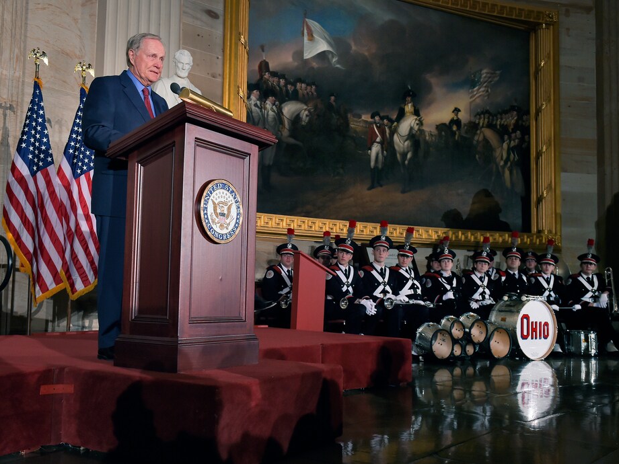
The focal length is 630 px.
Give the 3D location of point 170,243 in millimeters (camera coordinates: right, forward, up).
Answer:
(-578, 2615, -46)

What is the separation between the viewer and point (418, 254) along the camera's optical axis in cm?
1053

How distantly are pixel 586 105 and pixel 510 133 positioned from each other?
72.2 inches

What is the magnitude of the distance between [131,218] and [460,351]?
5101mm

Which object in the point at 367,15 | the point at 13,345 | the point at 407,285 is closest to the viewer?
the point at 13,345

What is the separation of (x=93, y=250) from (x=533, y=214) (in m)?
8.27

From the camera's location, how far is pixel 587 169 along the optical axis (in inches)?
473

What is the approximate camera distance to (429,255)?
10.4 m

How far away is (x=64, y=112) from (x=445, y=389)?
5.22 m

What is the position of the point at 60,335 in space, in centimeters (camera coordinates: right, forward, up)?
(-179, 451, -74)

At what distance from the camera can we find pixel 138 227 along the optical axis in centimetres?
280

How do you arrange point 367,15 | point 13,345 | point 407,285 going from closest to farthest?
point 13,345 → point 407,285 → point 367,15

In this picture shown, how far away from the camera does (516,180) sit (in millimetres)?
11601

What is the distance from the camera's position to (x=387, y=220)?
10219 mm

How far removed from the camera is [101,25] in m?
7.56

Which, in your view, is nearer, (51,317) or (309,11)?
(51,317)

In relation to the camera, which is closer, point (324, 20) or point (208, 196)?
point (208, 196)

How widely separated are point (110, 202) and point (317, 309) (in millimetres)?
3760

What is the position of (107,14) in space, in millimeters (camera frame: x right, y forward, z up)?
(-2411, 7531, 2604)

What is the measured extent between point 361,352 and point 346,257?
4.03 metres

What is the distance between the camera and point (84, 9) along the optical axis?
7619mm

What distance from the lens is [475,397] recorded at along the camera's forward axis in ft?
14.0

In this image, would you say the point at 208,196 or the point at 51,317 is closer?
the point at 208,196
